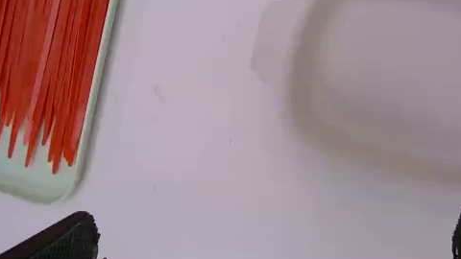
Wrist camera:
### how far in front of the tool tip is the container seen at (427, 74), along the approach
Around 7.4 in

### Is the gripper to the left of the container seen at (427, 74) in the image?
Yep

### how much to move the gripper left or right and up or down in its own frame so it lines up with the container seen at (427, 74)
Right: 4.4 in, down: 1.5 in

